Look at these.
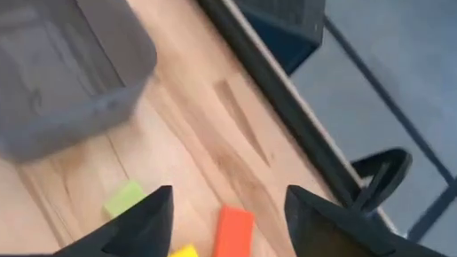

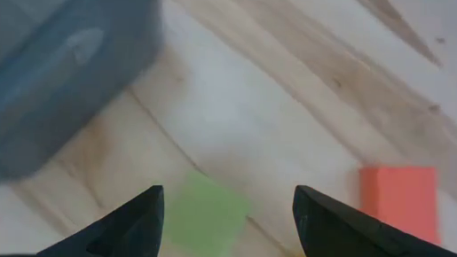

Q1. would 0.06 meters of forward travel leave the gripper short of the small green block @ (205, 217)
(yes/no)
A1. no

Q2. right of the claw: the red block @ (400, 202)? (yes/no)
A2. yes

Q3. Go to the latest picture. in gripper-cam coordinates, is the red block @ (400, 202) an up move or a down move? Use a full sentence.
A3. Going by the hand-eye camera, the hand must shift toward the red block @ (400, 202) down.

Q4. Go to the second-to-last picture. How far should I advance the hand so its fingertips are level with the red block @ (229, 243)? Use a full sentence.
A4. Only counting the approach direction, the red block @ (229, 243) is forward of the fingertip plane by 0.106 meters.

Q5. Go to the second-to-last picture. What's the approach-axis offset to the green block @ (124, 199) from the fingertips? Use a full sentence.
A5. Measured along the approach axis, the fingertips are short of the green block @ (124, 199) by 0.113 meters.

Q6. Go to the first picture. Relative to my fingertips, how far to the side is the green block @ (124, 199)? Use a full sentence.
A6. The side offset from the fingertips to the green block @ (124, 199) works out to 0.077 meters to the left.

